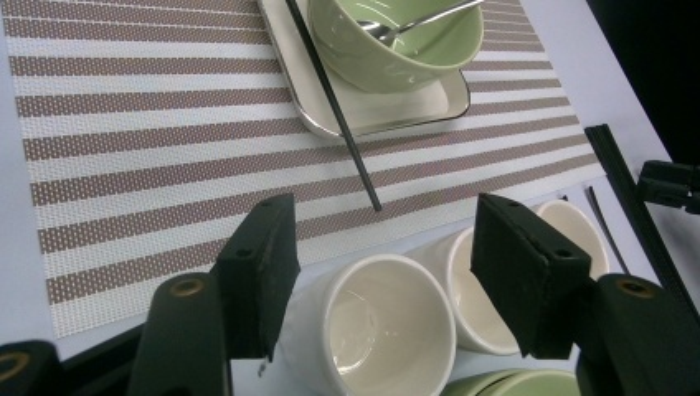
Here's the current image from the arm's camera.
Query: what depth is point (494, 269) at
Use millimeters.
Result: 92
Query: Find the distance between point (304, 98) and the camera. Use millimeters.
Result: 237
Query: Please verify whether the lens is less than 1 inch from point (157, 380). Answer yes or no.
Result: No
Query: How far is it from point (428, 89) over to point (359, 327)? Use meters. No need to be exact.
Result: 0.19
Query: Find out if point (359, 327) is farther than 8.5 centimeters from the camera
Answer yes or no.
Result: Yes
